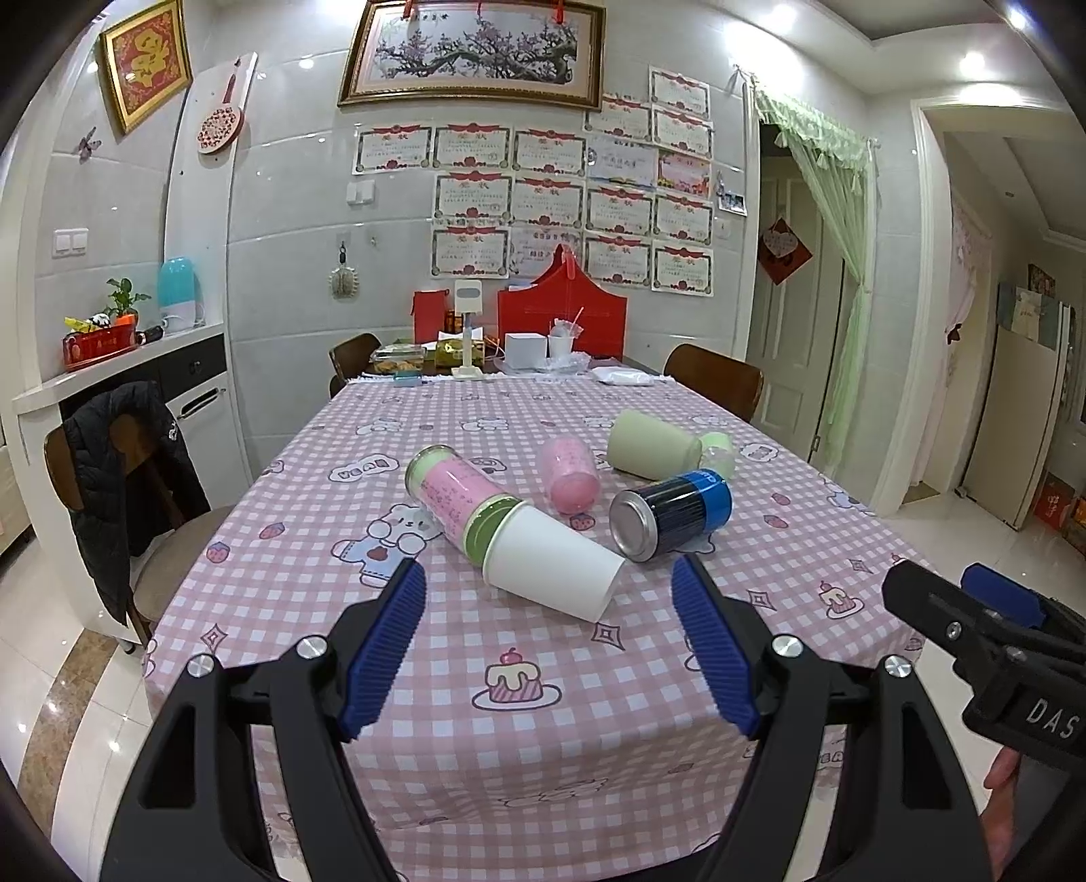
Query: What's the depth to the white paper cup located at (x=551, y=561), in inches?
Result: Somewhere near 11.2 in.
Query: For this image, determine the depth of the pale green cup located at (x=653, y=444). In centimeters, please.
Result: Estimated at 49.1 cm.
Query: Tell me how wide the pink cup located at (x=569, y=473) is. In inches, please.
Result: Probably around 2.3 in.
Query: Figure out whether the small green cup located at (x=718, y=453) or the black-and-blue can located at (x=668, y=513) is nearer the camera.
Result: I'd say the black-and-blue can.
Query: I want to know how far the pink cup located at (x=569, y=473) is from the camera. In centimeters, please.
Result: Around 42.0 cm.
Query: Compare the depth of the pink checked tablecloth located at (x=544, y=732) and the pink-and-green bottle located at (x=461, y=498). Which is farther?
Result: Looks like the pink-and-green bottle.
